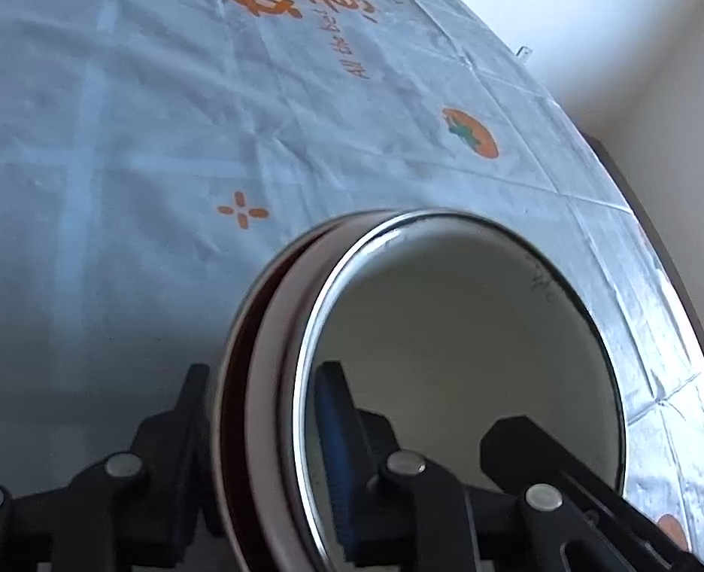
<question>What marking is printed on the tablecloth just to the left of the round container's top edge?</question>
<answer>Four small orange dashes arranged like a cross</answer>
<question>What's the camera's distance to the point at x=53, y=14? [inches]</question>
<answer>7.8 in</answer>
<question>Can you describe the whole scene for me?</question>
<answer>A black gripper is holding the rim of a round, pale-lined container with a shiny metallic edge. Beneath it is a creased, glossy pale blue-grey covering printed with orange designs and lettering. A pale wall is visible in the upper right corner.</answer>
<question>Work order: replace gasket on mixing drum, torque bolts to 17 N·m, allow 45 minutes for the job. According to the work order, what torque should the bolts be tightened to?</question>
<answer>17 N·m</answer>
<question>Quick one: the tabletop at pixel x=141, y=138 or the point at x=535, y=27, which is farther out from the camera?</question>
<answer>The point at x=535, y=27</answer>
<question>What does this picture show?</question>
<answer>It shows a close view of black gripper fingers at the rim of a round container on a printed, shiny tablecloth.</answer>
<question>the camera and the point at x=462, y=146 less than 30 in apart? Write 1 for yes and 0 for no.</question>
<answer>1</answer>
